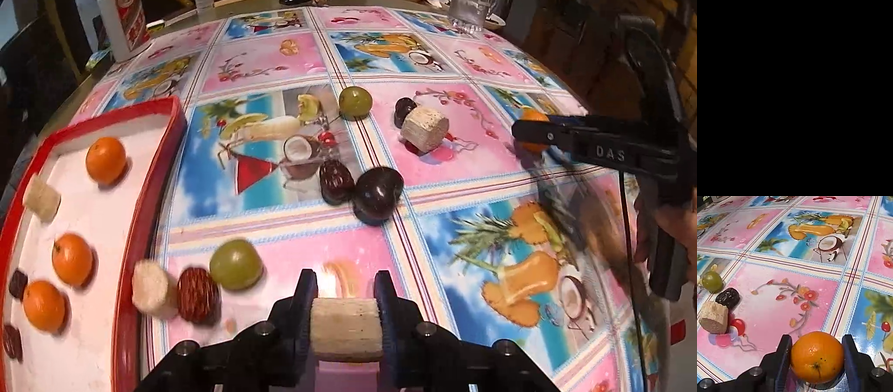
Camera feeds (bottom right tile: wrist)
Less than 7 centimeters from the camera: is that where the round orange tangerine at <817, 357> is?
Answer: no
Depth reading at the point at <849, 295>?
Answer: 15.3 centimeters
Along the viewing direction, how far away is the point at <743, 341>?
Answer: 14.8 centimeters
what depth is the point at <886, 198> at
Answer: 27.2 centimeters
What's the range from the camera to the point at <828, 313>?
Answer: 14.7 centimeters
